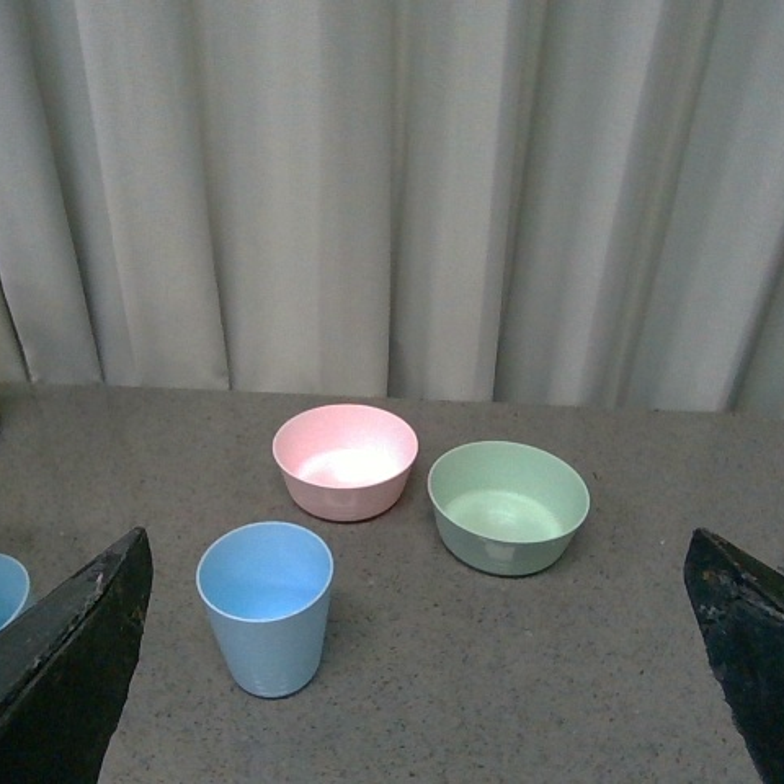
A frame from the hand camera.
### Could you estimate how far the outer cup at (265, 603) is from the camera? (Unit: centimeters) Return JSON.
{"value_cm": 41.7}

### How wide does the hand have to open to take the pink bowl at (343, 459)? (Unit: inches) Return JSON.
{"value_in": 4.5}

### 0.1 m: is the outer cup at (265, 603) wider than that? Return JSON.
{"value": false}

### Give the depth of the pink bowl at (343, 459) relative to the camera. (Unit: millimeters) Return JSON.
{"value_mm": 585}

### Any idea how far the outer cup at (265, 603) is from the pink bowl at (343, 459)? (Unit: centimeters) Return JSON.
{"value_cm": 19.1}

